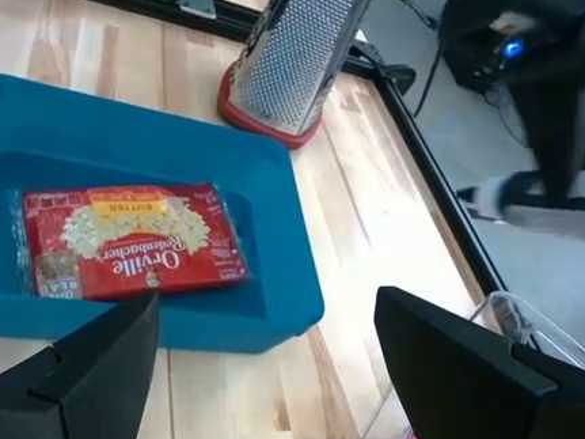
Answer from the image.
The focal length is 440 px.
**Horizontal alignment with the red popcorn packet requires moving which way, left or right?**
left

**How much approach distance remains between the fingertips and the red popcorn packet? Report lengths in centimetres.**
21.5

